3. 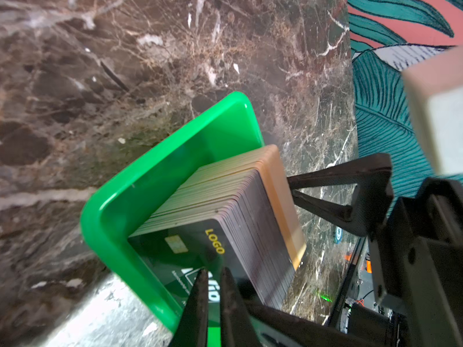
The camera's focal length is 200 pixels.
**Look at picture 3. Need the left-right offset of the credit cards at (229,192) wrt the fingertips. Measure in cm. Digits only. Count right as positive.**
0.9

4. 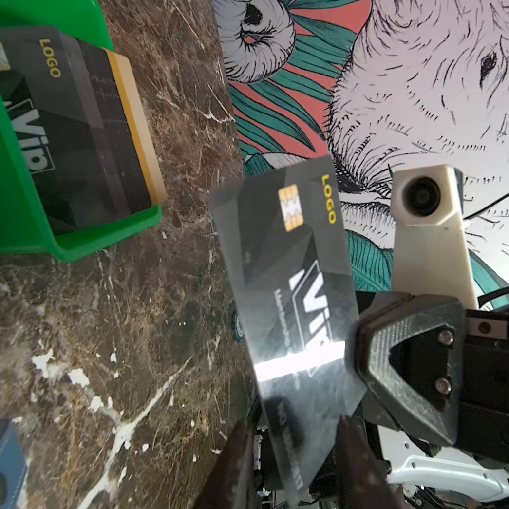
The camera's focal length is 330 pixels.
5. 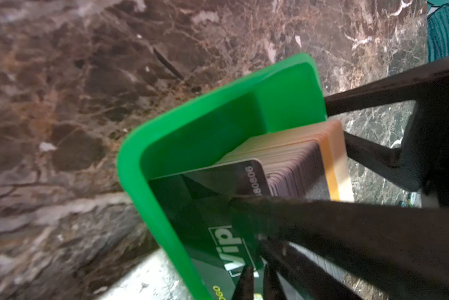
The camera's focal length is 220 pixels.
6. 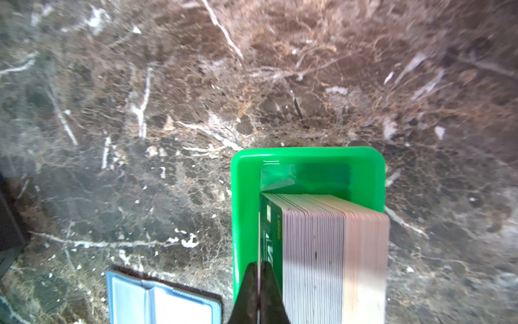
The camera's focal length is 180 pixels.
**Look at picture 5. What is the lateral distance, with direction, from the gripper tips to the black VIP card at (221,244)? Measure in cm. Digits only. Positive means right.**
-1.5

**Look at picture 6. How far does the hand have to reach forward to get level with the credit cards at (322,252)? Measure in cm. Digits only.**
1.3

